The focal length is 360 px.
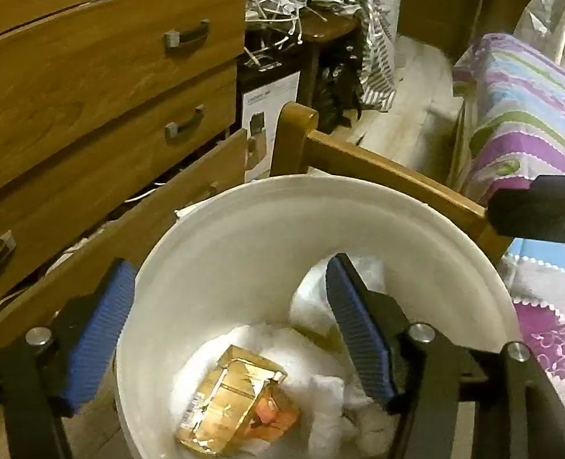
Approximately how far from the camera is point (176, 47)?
0.481 m

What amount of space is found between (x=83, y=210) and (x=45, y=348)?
521mm

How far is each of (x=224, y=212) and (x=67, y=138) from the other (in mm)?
315

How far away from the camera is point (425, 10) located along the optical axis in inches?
78.69

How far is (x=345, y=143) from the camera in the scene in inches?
12.57

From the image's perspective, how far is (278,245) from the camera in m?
0.287

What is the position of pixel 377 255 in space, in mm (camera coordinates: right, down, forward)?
(79, 22, 289)

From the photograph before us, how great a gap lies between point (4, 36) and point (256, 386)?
43.0 centimetres

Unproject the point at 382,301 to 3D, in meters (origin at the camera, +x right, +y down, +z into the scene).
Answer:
(0.029, 0.021, 0.098)

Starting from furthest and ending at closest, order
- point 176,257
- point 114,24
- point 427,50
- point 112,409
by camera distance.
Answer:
point 427,50, point 112,409, point 114,24, point 176,257

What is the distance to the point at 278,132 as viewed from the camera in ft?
1.068

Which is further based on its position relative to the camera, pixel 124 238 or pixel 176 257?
pixel 124 238

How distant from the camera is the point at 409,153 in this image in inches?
47.82

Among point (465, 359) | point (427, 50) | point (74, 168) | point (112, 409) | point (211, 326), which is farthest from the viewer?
point (427, 50)

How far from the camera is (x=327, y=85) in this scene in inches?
39.36

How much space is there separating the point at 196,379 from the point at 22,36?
0.400 m

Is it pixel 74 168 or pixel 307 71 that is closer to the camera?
pixel 74 168

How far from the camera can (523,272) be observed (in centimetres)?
26.1

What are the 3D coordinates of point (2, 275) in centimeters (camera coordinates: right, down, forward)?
(-40.5, 8.5, 40.5)

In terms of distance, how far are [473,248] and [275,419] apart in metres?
0.208

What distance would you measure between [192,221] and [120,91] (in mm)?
344

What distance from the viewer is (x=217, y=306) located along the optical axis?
29.2cm

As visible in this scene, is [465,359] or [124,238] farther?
[124,238]
